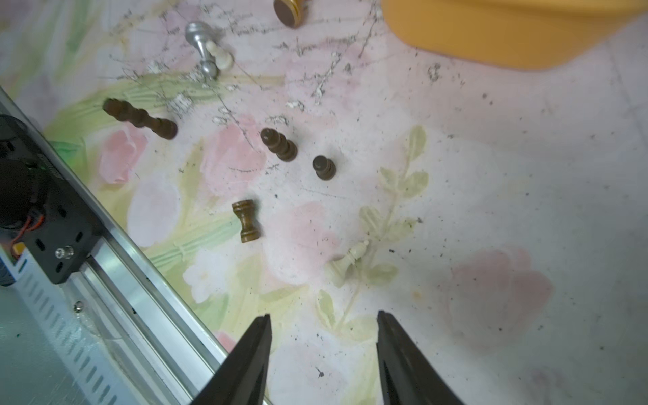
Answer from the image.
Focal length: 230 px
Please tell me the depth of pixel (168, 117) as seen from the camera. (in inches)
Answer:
8.7 inches
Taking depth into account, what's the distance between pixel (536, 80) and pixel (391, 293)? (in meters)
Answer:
0.170 meters
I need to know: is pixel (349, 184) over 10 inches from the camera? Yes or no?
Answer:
no
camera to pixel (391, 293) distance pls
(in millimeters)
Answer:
165 millimeters
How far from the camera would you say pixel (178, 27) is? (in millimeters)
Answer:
227 millimeters
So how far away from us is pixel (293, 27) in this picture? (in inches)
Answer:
7.8 inches
